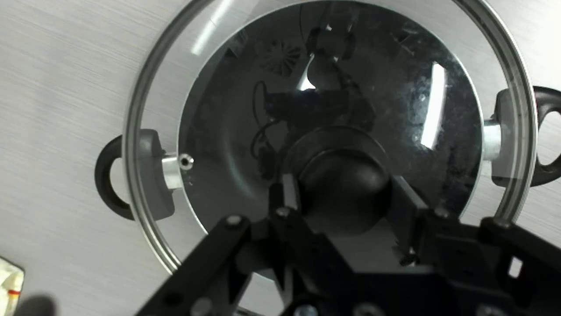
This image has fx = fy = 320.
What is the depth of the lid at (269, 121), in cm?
19.9
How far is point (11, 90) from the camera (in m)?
0.37
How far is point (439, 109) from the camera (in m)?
0.20
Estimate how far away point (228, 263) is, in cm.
9.9
